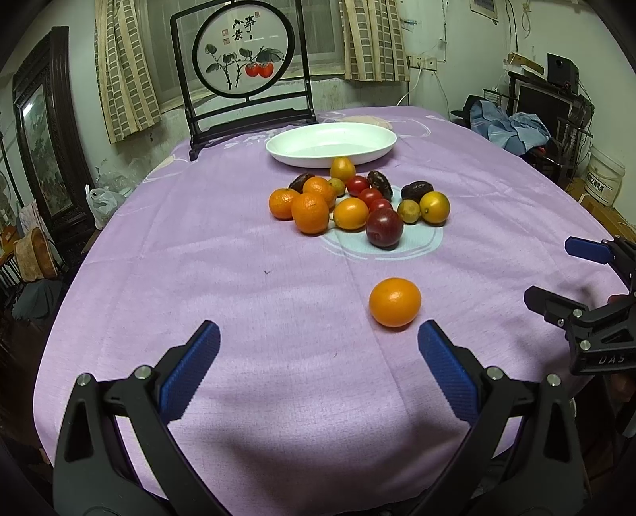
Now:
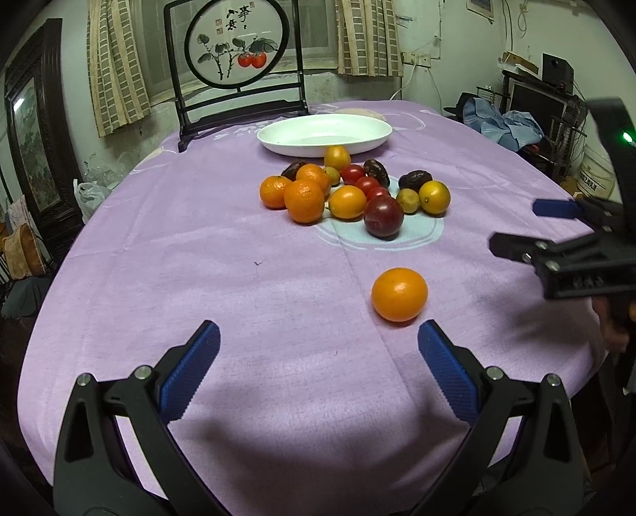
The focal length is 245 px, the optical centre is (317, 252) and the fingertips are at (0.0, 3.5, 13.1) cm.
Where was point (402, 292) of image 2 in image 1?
[396, 300]
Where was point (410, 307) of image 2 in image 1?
[404, 314]
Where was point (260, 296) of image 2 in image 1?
[269, 303]
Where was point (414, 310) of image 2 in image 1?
[408, 316]
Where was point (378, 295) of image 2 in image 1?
[374, 303]
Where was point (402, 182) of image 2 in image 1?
[404, 192]
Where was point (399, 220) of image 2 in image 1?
[398, 231]
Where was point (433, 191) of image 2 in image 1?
[432, 202]
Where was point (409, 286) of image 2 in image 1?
[402, 295]
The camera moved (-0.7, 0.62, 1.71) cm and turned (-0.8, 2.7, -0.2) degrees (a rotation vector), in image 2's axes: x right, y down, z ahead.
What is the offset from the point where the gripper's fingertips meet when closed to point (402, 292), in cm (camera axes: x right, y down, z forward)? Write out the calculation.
In image 1: (396, 300)
Lens distortion: small
Without the rotation = (396, 300) rotated by (0.8, -2.7, 0.2) degrees = (383, 296)
Shift in x = 383 - 402 = -19 px
Pixels from centre = 383 - 317 = 66 px
Depth = (focal length · move right - pixels from centre · move ahead) / shift = (245 · (-0.7) - 66 · 1.71) / (-19) = (-171.5 - 112.86) / (-19) = -284.36 / (-19) = 15.0 cm
Right of the camera ≈ 5.5 cm
Down from the camera ≈ 2.6 cm
From the fingertips = (right, down, depth) - fingertips = (5.5, 2.6, 15.0) - (0.0, 3.5, 13.1) = (5.5, -0.9, 1.9) cm
Would closing now pinch that exact spot? no
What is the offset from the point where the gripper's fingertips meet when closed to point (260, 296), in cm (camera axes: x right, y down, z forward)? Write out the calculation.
In image 1: (269, 303)
Lens distortion: small
Without the rotation = (269, 303) rotated by (0.8, -2.7, 0.2) degrees = (257, 300)
Shift in y = 300 - 296 = 4 px, too small to triangulate
Depth by eye ≈ 18.4 cm
Right of the camera ≈ -4.4 cm
Down from the camera ≈ 3.5 cm
From the fingertips = (right, down, depth) - fingertips = (-4.4, 3.5, 18.4) - (0.0, 3.5, 13.1) = (-4.4, 0.0, 5.3) cm
Would closing now pinch that exact spot? no
